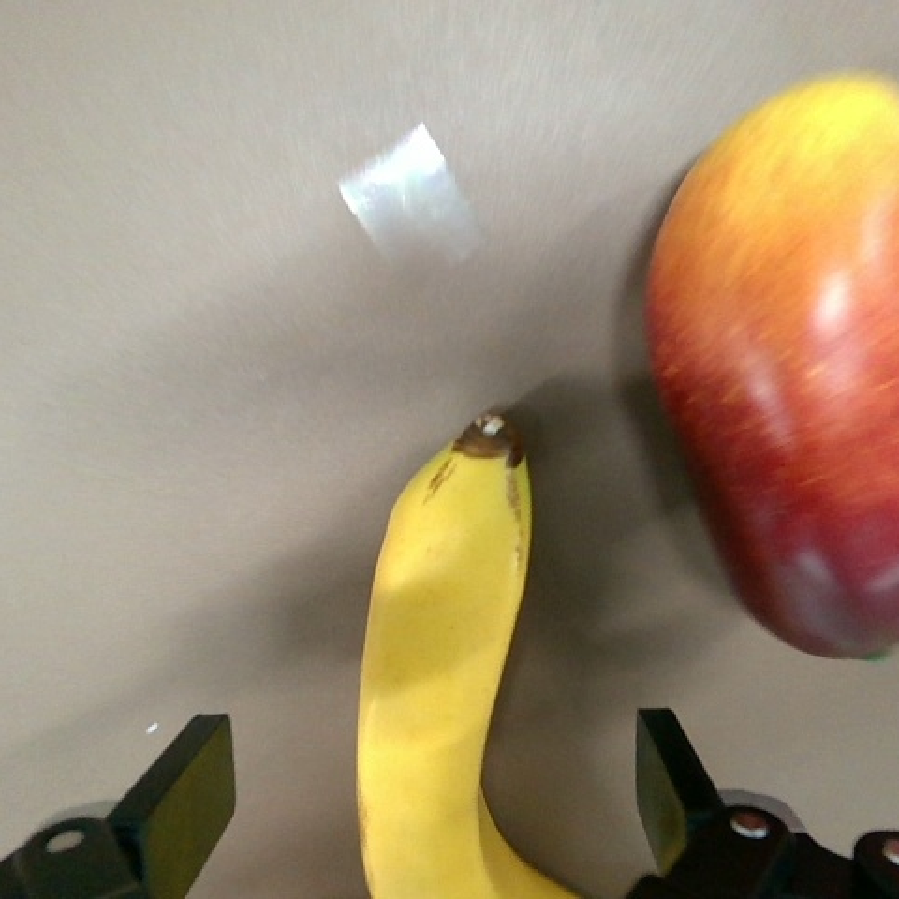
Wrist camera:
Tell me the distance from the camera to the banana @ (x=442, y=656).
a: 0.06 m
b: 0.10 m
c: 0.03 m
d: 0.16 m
d: 0.16 m
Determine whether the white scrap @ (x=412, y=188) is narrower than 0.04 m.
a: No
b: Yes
b: Yes
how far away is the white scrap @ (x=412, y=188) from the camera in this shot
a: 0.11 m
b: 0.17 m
b: 0.17 m
